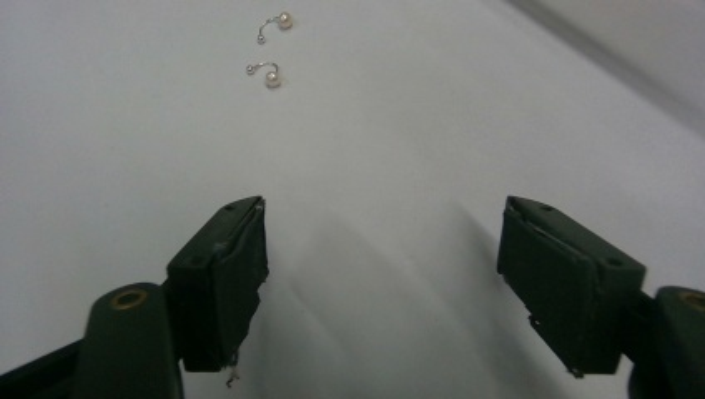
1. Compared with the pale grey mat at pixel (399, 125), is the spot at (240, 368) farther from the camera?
no
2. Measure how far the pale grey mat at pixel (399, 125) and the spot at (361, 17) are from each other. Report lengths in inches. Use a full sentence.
In the real scene, the pale grey mat at pixel (399, 125) and the spot at (361, 17) are separated by 2.2 inches, point to point.
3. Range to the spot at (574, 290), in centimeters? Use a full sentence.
The distance from the camera to the spot at (574, 290) is 6.8 centimeters.
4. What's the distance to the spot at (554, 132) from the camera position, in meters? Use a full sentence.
The distance between the lens and the spot at (554, 132) is 0.133 meters.
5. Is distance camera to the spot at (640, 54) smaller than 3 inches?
no
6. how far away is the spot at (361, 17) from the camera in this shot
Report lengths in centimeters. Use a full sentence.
The estimated depth of the spot at (361, 17) from the camera is 15.6 centimeters.
